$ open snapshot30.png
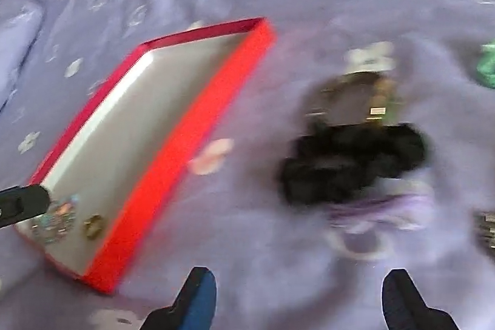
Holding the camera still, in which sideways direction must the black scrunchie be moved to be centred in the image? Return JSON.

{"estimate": "left"}

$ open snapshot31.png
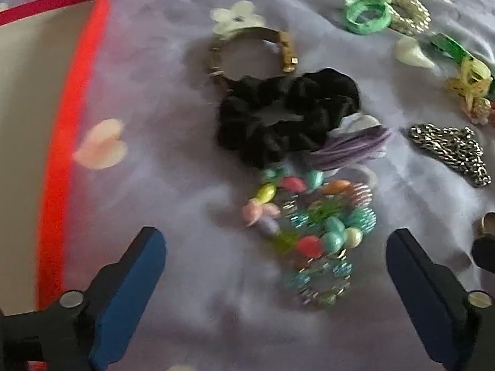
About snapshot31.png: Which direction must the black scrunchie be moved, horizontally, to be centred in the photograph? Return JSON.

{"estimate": "left"}

